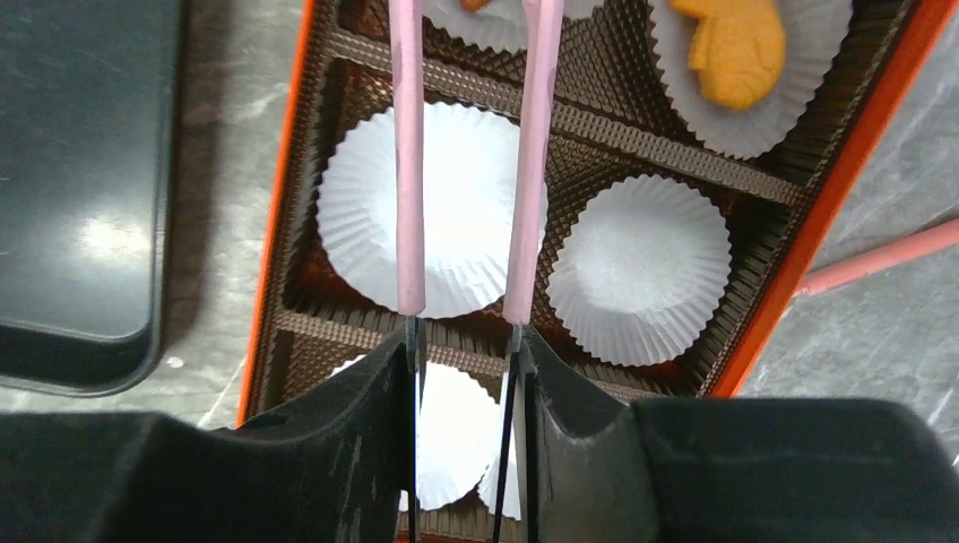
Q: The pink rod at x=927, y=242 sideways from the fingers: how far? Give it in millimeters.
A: Right: 236 millimeters
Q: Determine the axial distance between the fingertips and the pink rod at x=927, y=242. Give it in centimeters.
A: 9.4 centimeters
